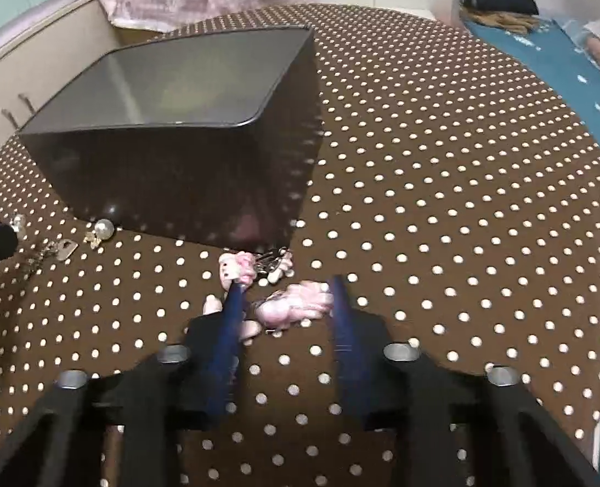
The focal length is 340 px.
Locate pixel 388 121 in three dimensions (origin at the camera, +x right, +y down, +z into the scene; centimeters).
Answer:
(5.7, -7.7, 20.2)

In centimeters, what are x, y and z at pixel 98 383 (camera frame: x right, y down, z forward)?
(-5.0, 3.7, 7.0)

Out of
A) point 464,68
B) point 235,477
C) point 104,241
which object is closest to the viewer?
point 235,477

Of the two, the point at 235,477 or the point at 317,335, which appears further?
the point at 317,335

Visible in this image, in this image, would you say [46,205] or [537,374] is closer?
[537,374]

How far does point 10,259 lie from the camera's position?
16.6 cm

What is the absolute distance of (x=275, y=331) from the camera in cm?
13.1

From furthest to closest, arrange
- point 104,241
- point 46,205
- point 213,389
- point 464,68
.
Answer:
point 464,68
point 46,205
point 104,241
point 213,389

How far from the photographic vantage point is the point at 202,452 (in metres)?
0.103

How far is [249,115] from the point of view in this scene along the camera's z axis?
99 mm

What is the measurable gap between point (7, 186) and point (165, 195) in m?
0.223

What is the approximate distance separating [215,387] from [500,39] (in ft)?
4.512

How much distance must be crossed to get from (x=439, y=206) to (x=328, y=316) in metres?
0.078

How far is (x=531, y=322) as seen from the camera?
4.58 inches

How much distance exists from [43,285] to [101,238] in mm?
48

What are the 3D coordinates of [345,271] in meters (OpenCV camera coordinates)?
(0.019, 0.012, 0.143)

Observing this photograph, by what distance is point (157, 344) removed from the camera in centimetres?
13.0

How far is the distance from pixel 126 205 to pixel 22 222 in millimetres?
123

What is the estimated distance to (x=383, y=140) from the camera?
19.1cm

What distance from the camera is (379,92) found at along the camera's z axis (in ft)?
0.732

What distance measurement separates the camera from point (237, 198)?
0.407ft

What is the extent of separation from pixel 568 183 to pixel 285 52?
0.179m

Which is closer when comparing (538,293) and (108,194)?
(538,293)
